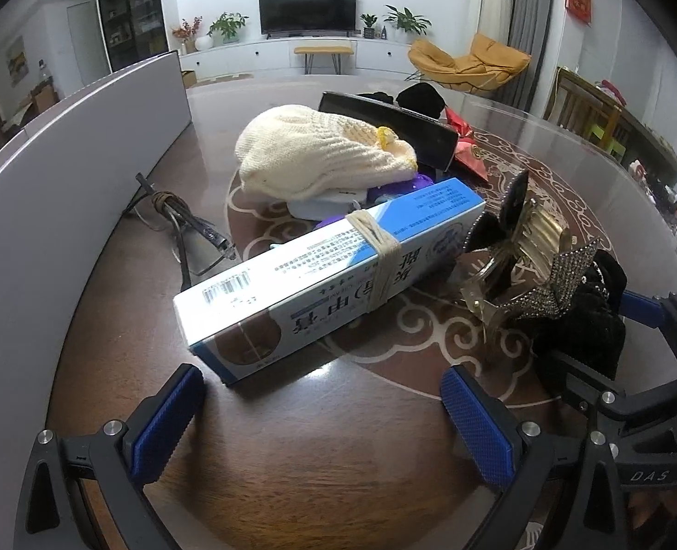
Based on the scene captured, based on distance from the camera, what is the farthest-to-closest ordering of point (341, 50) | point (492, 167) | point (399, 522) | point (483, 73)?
point (341, 50) > point (483, 73) > point (492, 167) > point (399, 522)

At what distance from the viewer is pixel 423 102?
0.243 meters

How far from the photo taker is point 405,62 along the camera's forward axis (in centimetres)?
204.8

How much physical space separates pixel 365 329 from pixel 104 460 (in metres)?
0.110

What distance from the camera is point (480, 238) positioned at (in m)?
0.097

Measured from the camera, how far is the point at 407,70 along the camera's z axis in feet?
6.932

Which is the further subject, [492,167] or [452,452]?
[492,167]

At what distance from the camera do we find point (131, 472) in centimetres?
4.6

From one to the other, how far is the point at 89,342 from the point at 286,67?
2806mm

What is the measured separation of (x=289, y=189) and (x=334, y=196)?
0.027 meters

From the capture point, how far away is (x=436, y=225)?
104 mm

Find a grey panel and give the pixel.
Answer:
[51,188]

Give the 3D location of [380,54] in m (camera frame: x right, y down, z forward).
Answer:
(0.415, -1.995, 2.004)

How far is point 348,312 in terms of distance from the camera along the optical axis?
0.371 ft

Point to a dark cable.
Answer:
[180, 225]

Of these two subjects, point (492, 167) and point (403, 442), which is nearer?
point (403, 442)

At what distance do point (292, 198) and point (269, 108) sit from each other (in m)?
0.250

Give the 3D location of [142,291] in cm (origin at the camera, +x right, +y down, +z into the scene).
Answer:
(-10.6, 0.8, 12.9)

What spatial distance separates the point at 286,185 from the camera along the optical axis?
130 mm
